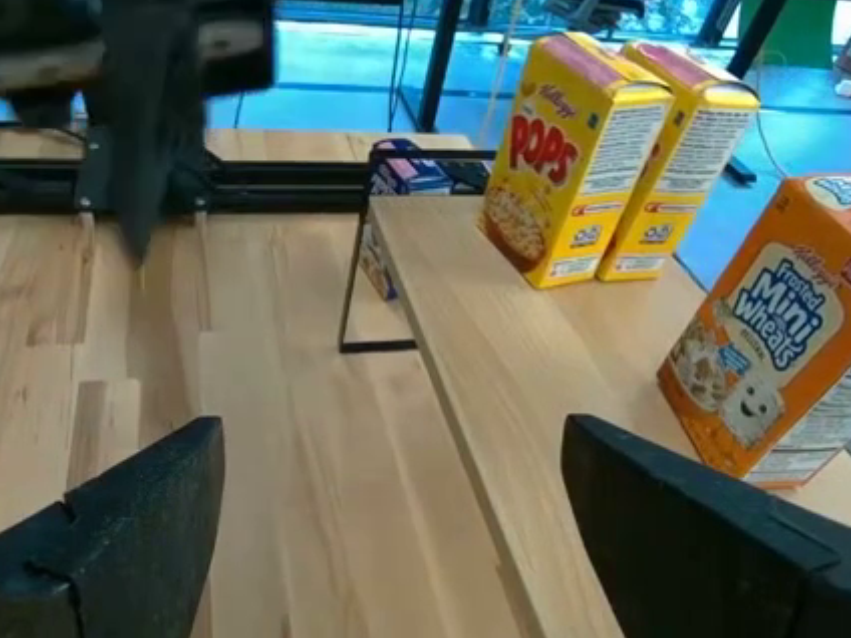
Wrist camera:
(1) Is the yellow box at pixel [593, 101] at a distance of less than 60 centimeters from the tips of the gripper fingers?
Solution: yes
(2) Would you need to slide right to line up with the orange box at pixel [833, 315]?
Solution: yes
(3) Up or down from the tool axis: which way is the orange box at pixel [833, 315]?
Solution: down
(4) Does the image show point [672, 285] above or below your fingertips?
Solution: above
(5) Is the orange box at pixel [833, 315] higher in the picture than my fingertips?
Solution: yes
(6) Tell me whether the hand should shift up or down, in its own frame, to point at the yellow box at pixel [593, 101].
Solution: up
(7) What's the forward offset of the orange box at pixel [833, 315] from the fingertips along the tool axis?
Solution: 13.3 centimeters
